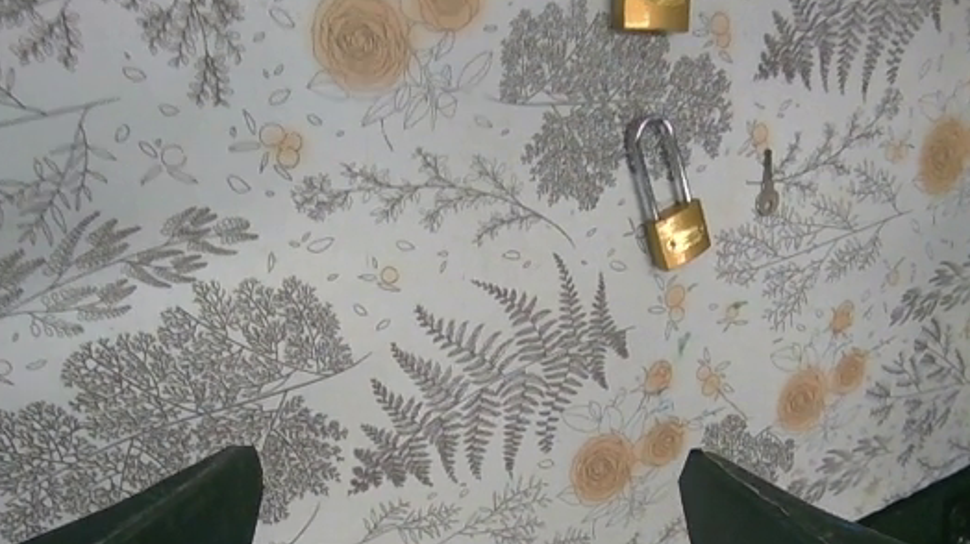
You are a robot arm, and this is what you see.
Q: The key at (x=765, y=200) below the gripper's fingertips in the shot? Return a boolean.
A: false
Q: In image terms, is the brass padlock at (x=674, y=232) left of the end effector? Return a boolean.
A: false
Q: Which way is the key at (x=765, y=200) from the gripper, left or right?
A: right
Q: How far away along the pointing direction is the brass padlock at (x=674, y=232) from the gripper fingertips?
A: approx. 20.2 centimeters
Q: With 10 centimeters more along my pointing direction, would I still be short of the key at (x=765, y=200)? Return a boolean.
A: true
